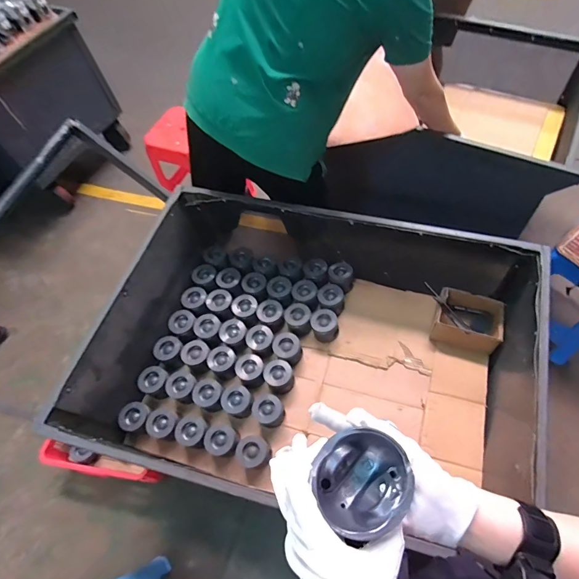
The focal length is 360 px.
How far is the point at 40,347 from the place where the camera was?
1687 mm

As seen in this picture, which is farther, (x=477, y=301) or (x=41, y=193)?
(x=41, y=193)

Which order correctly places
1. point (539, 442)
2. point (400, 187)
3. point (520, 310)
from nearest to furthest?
1. point (539, 442)
2. point (520, 310)
3. point (400, 187)

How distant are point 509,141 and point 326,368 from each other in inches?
49.04

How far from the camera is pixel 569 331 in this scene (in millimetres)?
1254

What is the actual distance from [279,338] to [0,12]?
181.2 cm

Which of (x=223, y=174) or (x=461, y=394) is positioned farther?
(x=223, y=174)

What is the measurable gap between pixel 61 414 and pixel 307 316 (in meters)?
0.698

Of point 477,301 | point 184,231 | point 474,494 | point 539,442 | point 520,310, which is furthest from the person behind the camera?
point 184,231

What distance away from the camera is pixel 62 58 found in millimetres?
1910

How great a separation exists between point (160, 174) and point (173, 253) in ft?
2.646

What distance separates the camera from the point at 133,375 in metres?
1.174

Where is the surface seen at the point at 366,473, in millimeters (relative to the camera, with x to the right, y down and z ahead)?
(73, 176, 322)

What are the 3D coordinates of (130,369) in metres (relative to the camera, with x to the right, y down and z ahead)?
(-0.493, 0.261, 1.173)

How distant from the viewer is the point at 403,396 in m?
1.046

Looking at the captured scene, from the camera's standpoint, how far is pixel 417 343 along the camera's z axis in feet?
3.645

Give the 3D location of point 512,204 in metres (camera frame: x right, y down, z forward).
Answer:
(0.811, -0.300, 1.287)

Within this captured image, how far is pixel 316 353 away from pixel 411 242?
0.721 m

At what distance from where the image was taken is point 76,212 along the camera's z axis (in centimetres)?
211.2

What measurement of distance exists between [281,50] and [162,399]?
1.001 metres

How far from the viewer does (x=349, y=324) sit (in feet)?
3.878

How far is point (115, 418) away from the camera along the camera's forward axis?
3.568ft

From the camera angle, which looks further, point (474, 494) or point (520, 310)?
point (520, 310)
